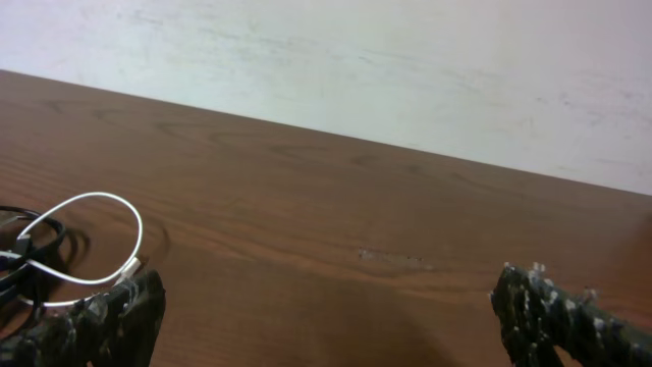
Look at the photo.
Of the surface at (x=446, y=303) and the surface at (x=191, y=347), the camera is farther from the surface at (x=446, y=303).
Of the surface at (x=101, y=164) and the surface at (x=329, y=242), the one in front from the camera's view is the surface at (x=329, y=242).
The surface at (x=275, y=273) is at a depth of 12.6 in.
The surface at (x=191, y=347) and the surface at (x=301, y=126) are 18.0 in apart.
